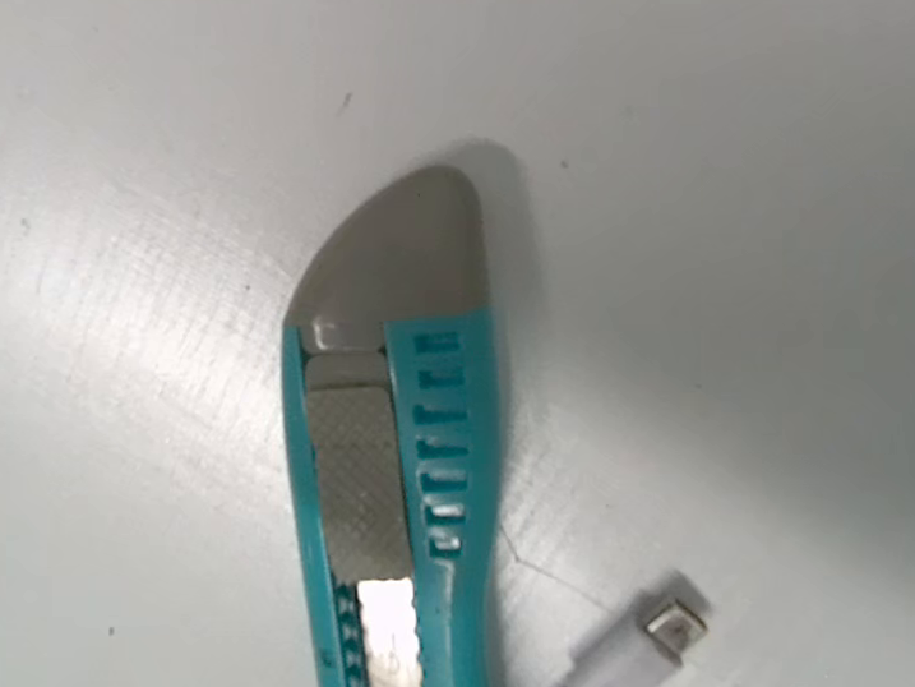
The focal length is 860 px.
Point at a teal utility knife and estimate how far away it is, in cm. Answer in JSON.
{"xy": [393, 372], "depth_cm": 12.9}
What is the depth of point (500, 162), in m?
0.13
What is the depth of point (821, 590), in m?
0.14
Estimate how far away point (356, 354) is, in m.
0.13
